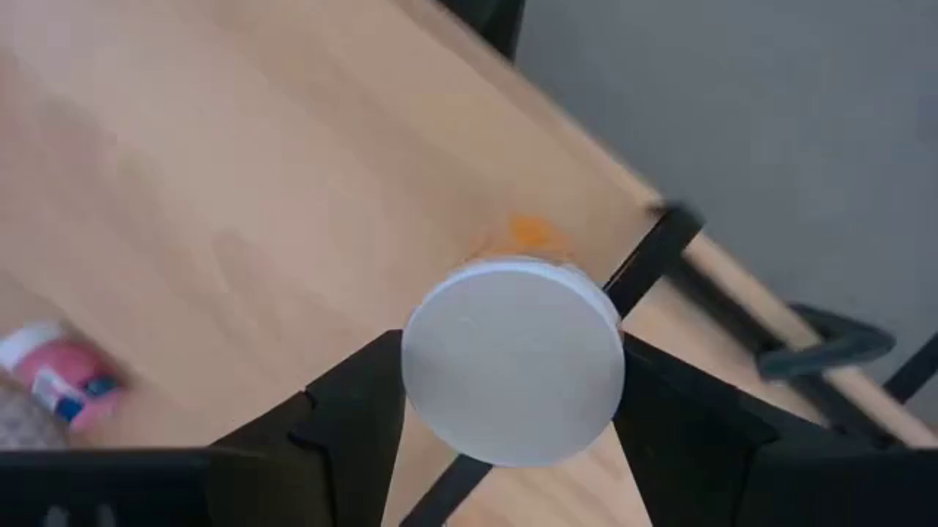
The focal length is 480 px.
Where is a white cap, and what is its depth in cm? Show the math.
Location: (513, 359)
Endpoints: (512, 258), (512, 464)
Apparent span = 464 - 258 = 206 px
Actual span ≈ 4.3 cm
Distance from the camera = focal length × actual span / apparent span = 480 × 4.3 / 206 = 10.0 cm
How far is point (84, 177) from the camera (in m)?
0.207
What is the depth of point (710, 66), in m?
1.125
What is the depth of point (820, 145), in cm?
112.7
